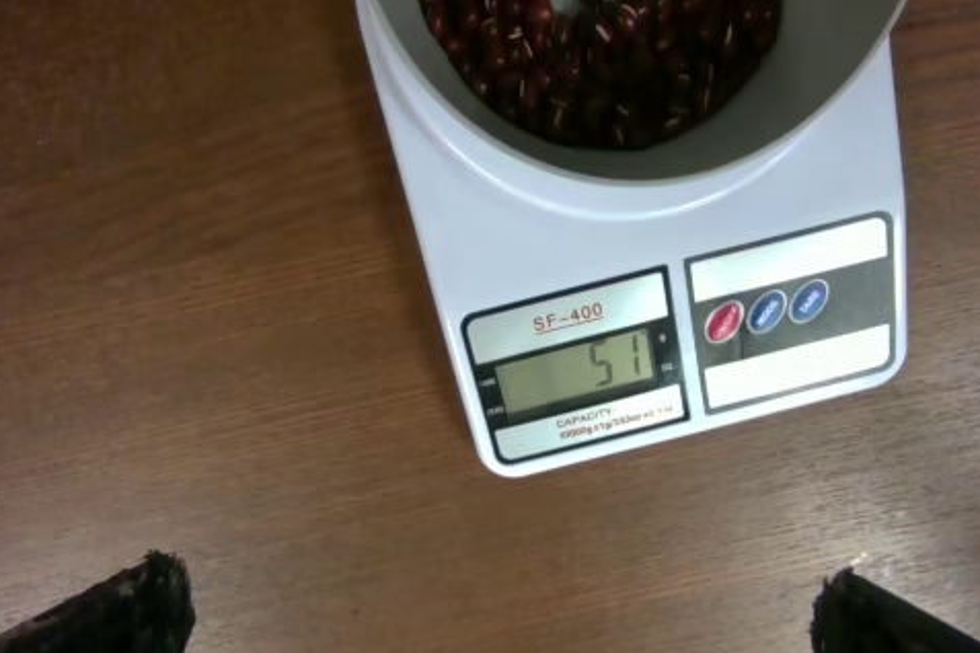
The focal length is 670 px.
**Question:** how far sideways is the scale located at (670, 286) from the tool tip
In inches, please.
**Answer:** right 2.0

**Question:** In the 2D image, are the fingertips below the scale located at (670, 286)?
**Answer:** yes

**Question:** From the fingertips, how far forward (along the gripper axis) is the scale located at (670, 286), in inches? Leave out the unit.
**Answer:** 5.3

